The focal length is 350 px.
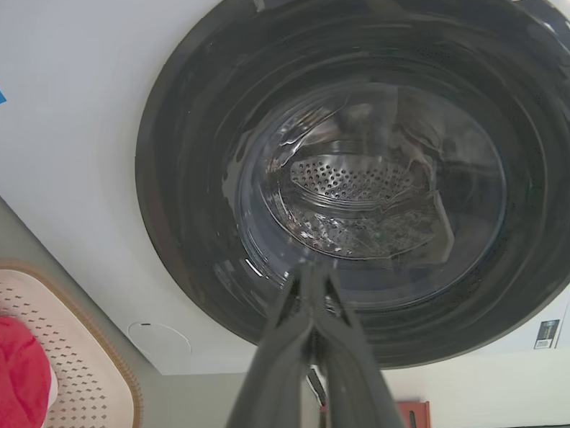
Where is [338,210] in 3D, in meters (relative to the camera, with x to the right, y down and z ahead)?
(0.067, -0.004, 0.429)

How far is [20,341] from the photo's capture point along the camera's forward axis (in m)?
0.388

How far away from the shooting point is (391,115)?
1.104 feet

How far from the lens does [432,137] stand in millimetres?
341

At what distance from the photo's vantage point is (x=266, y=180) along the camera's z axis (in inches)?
15.85

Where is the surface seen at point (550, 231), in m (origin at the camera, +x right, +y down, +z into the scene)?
(0.276, 0.018, 0.335)

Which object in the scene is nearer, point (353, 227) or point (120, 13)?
point (120, 13)

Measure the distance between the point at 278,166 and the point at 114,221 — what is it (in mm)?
220

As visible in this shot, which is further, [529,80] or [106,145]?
[106,145]

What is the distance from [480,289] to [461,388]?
1.137 metres

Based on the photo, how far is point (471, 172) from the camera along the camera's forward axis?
1.139 feet

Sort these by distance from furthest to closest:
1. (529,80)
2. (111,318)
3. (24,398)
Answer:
(111,318) > (24,398) > (529,80)

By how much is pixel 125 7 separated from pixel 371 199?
30.9 cm

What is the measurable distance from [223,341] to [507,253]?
1.407 feet

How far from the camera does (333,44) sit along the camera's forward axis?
285 mm

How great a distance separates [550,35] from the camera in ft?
0.812

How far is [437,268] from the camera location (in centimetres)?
42.5

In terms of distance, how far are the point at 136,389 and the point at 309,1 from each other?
45.4 centimetres

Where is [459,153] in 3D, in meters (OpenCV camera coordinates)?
(0.177, -0.061, 0.340)

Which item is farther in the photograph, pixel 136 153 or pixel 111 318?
pixel 111 318

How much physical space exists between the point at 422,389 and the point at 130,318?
119.0 centimetres

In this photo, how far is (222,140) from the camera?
0.355m

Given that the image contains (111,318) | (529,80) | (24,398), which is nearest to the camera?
(529,80)
